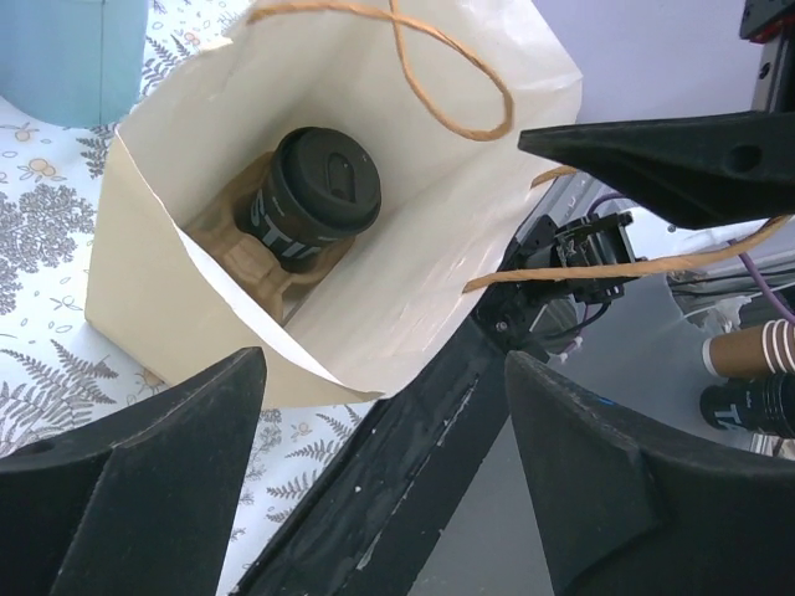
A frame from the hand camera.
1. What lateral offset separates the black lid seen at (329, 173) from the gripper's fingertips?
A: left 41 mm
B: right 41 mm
A: left 41 mm
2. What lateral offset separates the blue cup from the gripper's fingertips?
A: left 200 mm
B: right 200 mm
A: left 200 mm
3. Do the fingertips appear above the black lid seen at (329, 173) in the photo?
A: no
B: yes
A: no
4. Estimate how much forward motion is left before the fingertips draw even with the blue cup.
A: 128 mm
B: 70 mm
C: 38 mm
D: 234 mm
D: 234 mm
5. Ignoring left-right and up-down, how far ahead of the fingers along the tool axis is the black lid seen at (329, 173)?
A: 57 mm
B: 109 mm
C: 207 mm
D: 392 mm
C: 207 mm
